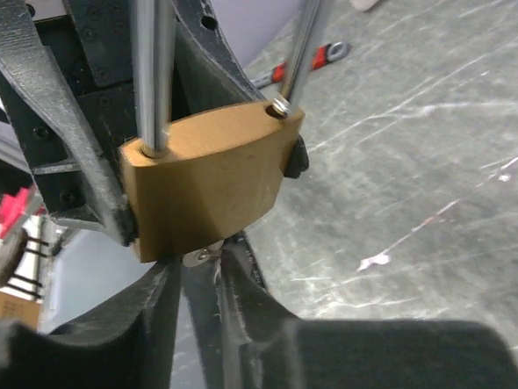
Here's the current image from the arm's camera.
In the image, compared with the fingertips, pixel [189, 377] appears lower.
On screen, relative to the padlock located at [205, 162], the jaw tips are lower.
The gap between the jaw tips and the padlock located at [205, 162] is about 5.6 centimeters.
